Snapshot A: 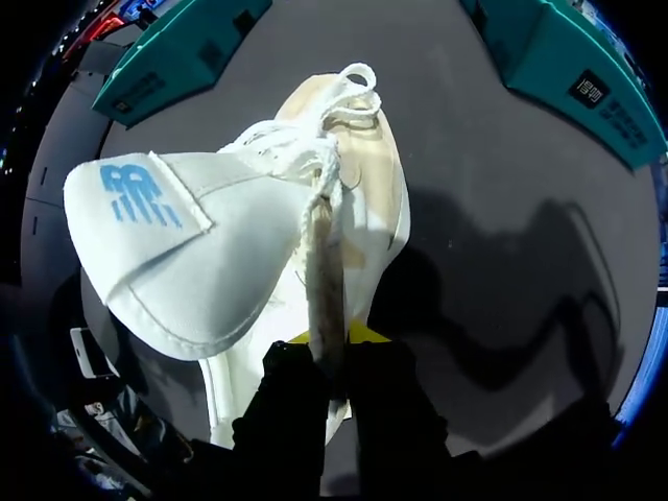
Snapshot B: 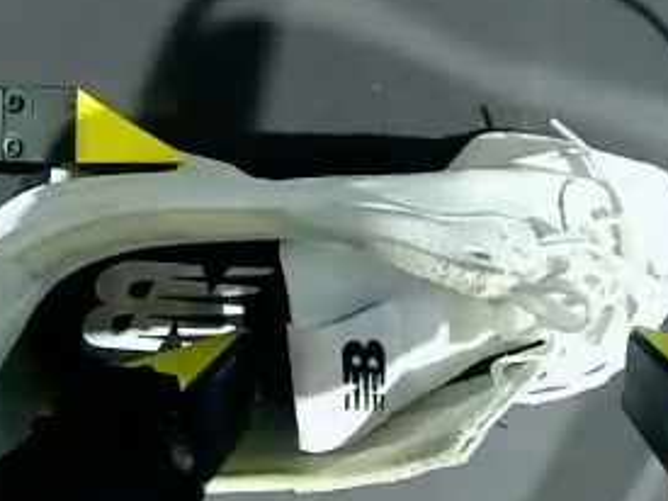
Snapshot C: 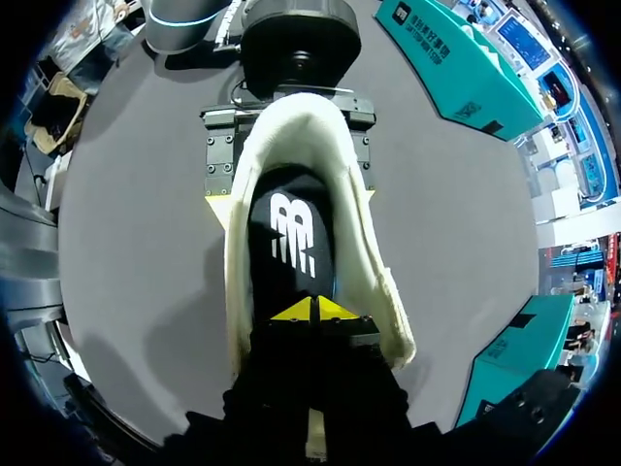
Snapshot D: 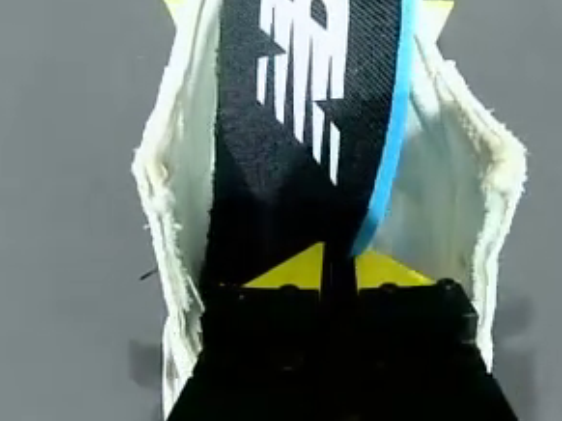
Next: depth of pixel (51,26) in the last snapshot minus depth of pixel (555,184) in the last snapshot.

That's about 37 mm.

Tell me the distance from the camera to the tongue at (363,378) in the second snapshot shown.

113 mm.

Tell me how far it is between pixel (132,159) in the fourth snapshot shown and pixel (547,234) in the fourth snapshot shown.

It's about 207 mm.

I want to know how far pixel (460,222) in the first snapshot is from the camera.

Pixel (460,222) in the first snapshot sits about 160 mm away.

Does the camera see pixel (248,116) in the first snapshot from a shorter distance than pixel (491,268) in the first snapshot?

no

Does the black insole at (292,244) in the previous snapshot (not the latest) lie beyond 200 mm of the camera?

no

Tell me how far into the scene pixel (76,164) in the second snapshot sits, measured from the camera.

Depth: 131 mm.

